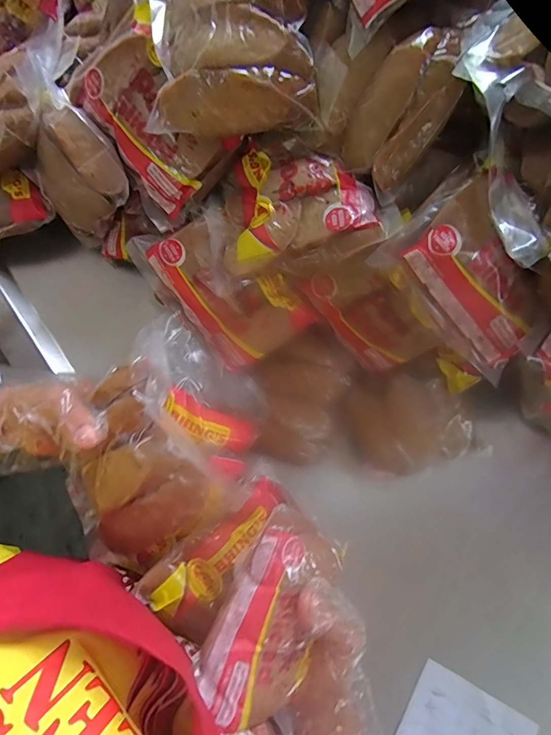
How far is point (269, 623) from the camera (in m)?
0.256
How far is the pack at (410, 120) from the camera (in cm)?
26.7
